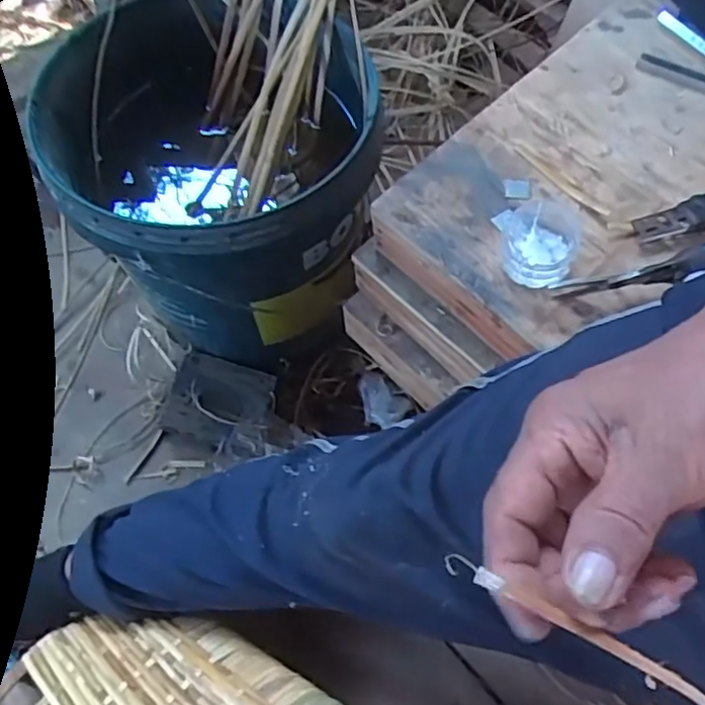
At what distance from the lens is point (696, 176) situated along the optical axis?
0.518 metres

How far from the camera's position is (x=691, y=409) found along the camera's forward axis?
0.209 metres

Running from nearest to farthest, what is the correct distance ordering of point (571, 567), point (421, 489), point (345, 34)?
1. point (571, 567)
2. point (421, 489)
3. point (345, 34)

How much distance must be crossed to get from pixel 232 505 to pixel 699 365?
1.238ft

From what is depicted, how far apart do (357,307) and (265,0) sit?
321 mm

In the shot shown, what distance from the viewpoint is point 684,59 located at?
0.561 meters

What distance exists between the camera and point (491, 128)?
1.787ft

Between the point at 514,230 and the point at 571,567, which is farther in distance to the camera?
the point at 514,230

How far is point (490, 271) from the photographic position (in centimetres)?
49.6

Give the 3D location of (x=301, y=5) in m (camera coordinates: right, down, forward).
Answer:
(-0.046, -0.319, 0.600)

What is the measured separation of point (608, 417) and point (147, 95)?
0.629 metres

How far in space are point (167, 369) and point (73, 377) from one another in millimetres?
122

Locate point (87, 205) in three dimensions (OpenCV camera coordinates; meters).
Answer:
(-0.212, -0.117, 0.531)

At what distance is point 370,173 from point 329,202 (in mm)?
68

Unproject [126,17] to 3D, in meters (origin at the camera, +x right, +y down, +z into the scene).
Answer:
(-0.222, -0.329, 0.648)

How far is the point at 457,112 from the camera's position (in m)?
0.885

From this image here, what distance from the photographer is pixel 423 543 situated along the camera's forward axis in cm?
40.9

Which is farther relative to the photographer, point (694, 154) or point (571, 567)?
point (694, 154)

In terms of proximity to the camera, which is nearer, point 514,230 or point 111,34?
point 514,230

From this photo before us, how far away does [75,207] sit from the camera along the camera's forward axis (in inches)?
21.18

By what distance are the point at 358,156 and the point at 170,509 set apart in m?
0.331

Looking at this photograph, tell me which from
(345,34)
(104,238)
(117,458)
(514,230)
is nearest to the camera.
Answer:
(514,230)

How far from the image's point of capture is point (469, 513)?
1.300 ft
